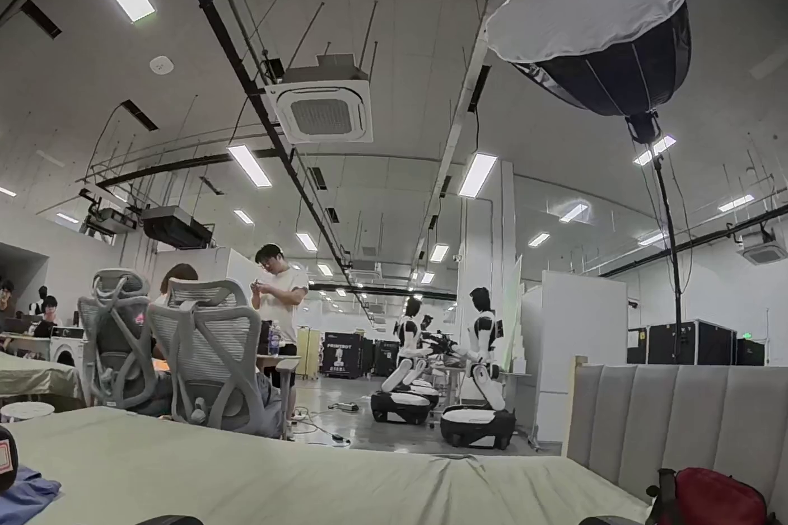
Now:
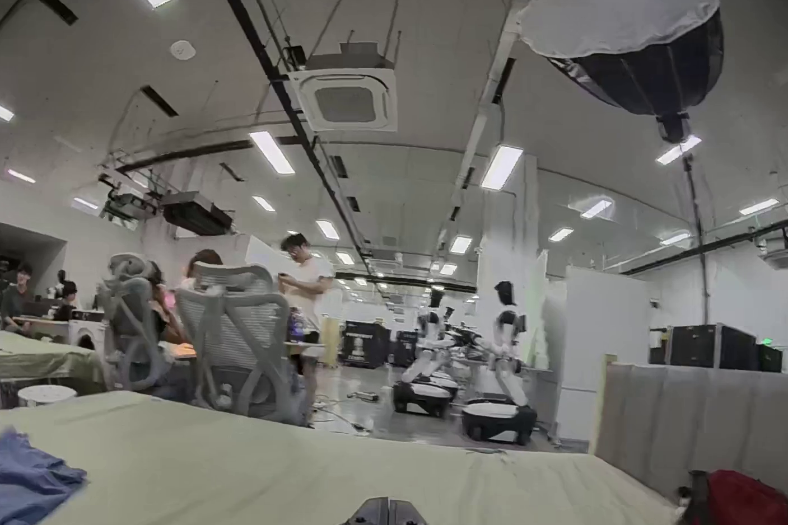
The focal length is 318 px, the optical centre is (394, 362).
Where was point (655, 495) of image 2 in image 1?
[626, 495]
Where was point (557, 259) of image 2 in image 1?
[536, 264]
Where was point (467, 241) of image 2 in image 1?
[445, 249]
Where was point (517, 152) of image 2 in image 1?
[492, 159]
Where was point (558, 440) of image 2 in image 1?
[537, 443]
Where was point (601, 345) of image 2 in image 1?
[576, 346]
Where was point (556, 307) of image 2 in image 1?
[533, 311]
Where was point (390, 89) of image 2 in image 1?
[364, 101]
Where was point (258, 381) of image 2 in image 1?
[231, 395]
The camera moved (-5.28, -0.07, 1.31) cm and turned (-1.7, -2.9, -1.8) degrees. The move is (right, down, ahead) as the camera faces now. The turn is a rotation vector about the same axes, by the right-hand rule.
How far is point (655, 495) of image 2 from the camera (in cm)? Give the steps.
Match in image 1: (626, 495)
Lens distortion: too large to triangulate
Depth ≈ 60.2 cm
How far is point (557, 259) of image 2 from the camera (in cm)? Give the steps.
Match in image 1: (536, 264)
Lens distortion: too large to triangulate
Depth ≈ 646.2 cm
